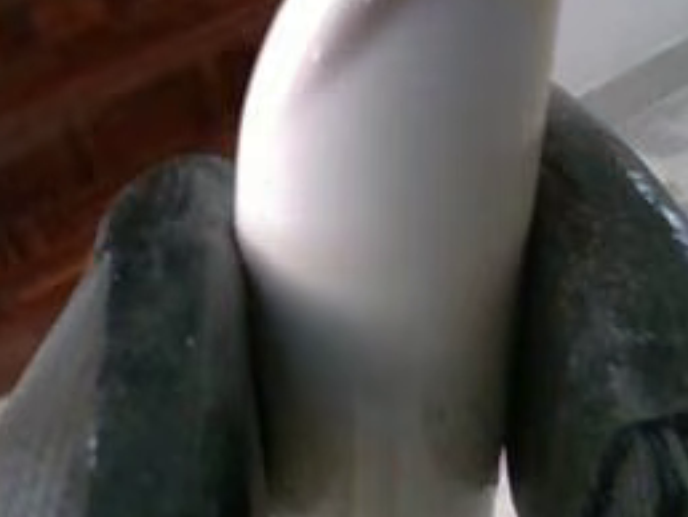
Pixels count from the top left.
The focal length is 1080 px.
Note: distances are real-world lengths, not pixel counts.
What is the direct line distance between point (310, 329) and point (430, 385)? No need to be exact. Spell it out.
one centimetre
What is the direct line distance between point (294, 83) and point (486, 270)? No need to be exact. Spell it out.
two centimetres
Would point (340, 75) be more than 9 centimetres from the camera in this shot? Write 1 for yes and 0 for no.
0
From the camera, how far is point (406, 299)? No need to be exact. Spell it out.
seven centimetres
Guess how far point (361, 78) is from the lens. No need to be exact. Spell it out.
six centimetres
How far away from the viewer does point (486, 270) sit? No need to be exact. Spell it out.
seven centimetres
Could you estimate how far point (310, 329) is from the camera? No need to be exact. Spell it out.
eight centimetres
